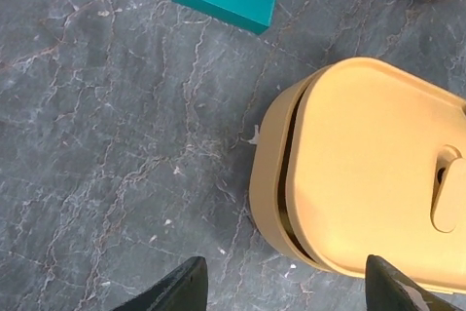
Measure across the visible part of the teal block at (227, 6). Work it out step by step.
True size ≈ 4.3 cm
Opposite edges: (187, 6), (273, 6)
Apparent size = 273 - 187 = 86 px
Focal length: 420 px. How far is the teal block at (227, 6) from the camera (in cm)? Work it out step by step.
Depth = focal length × true size / apparent size = 420 × 4.3 / 86 = 21.0 cm
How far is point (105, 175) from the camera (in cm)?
19.7
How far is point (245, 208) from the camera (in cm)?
22.9
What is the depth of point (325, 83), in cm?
18.6
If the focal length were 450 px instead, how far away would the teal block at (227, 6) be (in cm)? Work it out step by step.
Depth = focal length × true size / apparent size = 450 × 4.3 / 86 = 22.5 cm
